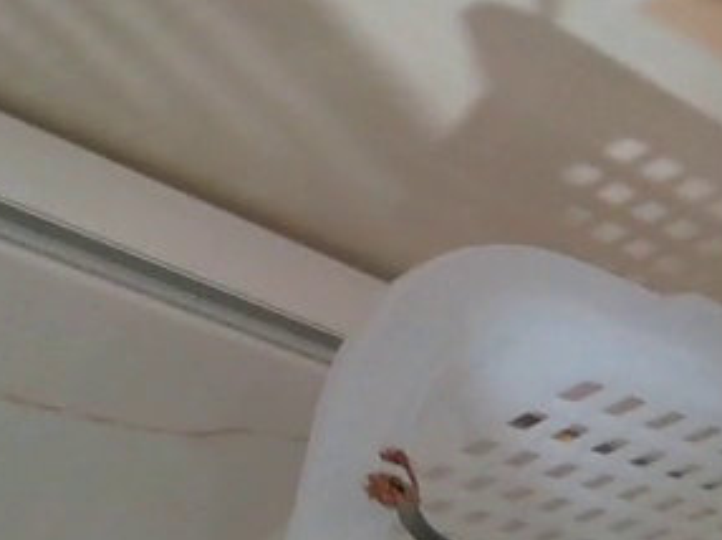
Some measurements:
how far apart pixel 382,11 and pixel 662,437
Give it in millimeters.
97
Measure the straight-line distance from pixel 326,412 to pixel 660,263. Give it in millimeters.
149
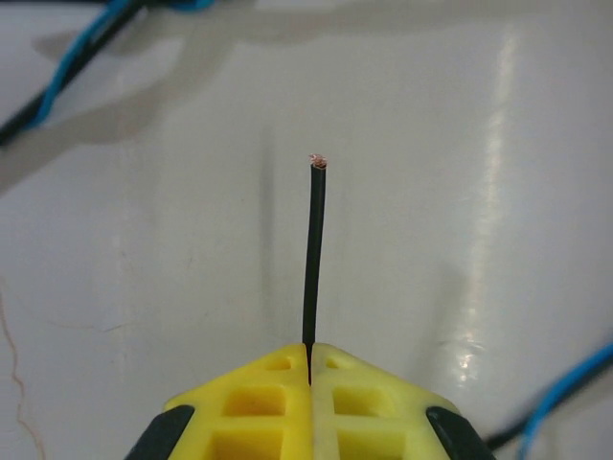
how far apart pixel 489,302 and pixel 551,262
Give it in millimeters.
22
Measure the straight-line distance from pixel 308,126 to pixel 397,261. Give it in millimeters.
45
